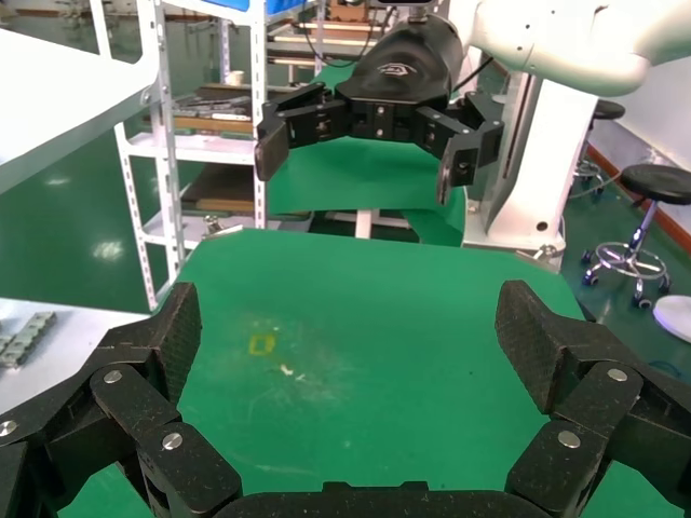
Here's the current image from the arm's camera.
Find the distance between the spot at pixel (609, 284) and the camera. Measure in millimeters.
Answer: Estimated at 2449 mm.
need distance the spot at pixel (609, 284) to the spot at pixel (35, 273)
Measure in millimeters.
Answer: Roughly 2805 mm.
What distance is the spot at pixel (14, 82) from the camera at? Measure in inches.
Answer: Depth: 20.5 in.
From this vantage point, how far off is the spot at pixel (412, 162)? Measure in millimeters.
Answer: Roughly 1500 mm.
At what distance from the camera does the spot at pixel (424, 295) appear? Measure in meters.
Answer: It's about 0.720 m away.
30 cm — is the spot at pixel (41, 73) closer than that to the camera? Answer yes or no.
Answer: no
